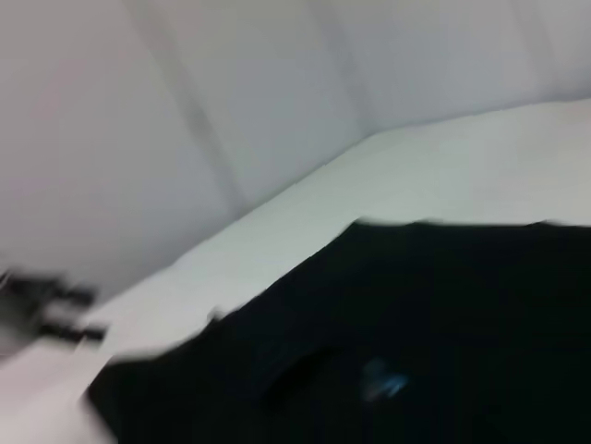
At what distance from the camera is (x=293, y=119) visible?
3.585ft

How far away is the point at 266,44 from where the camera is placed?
1.045 metres

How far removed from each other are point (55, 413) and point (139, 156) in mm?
473

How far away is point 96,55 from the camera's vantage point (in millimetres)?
861

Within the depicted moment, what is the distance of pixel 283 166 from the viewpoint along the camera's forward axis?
108.5 centimetres

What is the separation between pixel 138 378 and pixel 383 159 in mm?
647

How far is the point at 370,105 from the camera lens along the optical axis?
1.218 meters

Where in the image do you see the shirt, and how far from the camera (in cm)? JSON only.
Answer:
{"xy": [443, 324], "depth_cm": 45.2}

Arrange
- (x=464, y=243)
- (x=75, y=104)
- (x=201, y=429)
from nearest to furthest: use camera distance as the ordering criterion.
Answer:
(x=201, y=429)
(x=464, y=243)
(x=75, y=104)

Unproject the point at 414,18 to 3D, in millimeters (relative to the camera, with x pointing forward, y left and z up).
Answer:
(1082, -217, 392)

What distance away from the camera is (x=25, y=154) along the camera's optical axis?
815mm

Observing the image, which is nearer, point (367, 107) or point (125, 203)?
point (125, 203)

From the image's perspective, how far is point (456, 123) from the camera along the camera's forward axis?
43.23 inches

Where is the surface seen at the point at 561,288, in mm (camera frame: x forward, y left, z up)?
(444, -205, -51)

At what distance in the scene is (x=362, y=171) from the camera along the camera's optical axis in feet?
3.298

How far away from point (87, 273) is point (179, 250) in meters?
0.155

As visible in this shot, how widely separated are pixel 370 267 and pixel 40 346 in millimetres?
442
